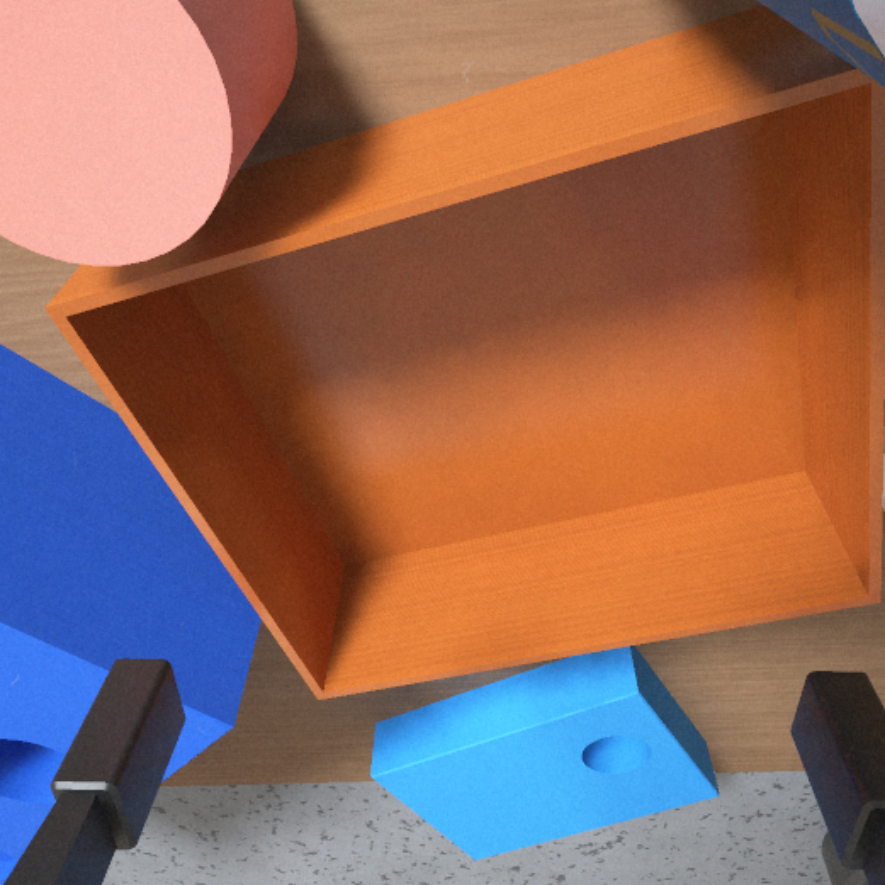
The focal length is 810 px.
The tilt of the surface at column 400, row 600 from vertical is 0°.
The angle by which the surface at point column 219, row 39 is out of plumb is 0°.
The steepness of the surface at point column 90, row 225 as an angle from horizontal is 0°.
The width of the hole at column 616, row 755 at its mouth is 2.1 cm.
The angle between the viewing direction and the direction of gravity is 39°.
